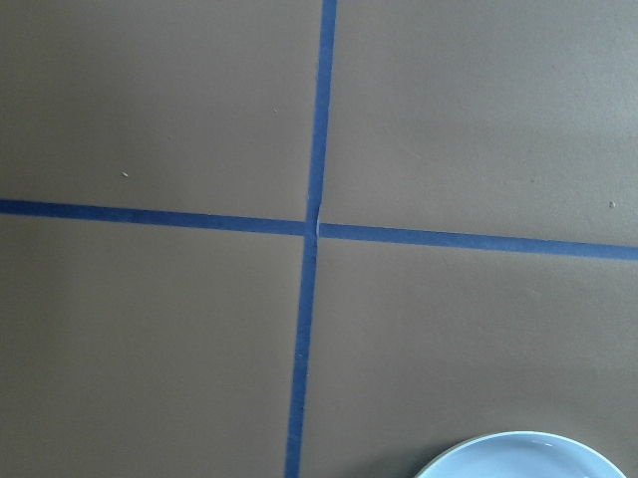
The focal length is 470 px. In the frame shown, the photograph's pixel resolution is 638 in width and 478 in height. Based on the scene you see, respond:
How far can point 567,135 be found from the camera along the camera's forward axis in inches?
12.91

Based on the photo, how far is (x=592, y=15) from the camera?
0.33m

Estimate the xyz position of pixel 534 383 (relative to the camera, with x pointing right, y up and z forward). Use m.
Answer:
(0.149, -0.094, 0.323)

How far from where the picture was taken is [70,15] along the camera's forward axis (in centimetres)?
31.7

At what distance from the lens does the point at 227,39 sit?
0.32 metres

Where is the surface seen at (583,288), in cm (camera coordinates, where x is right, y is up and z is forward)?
(18.4, -2.8, 32.6)

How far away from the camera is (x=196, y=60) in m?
0.32

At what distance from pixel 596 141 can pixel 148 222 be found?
1.035 feet

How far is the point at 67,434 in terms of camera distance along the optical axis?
1.020 feet

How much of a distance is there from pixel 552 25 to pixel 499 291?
0.19 m

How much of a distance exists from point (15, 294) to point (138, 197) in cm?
10.3

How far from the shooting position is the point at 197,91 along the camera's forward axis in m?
0.32

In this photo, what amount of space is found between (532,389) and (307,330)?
0.16 meters

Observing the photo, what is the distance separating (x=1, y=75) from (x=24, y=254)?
0.12 m

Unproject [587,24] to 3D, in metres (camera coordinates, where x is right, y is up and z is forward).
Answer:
(0.190, 0.158, 0.330)

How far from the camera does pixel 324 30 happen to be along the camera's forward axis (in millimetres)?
323

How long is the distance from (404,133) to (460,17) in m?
0.09

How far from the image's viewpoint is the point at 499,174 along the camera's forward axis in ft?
1.07
